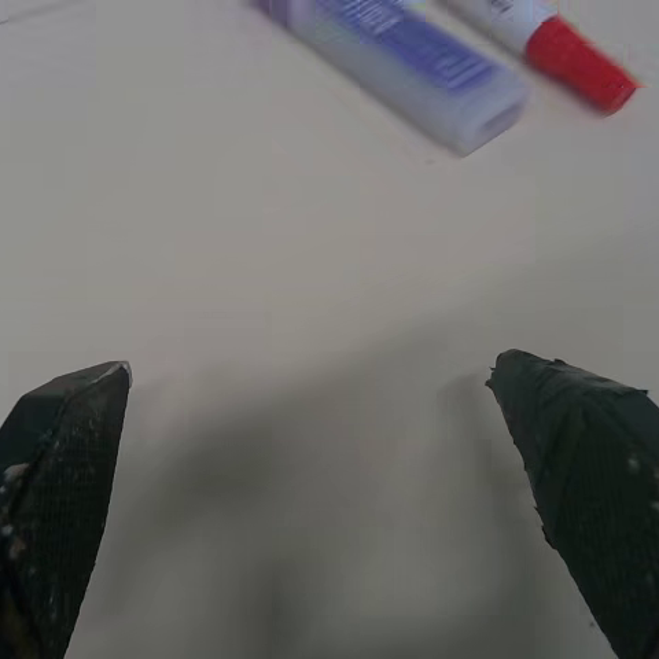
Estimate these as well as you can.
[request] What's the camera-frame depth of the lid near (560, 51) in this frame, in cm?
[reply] Roughly 15.6 centimetres.
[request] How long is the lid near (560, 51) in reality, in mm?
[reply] Roughly 34 millimetres.
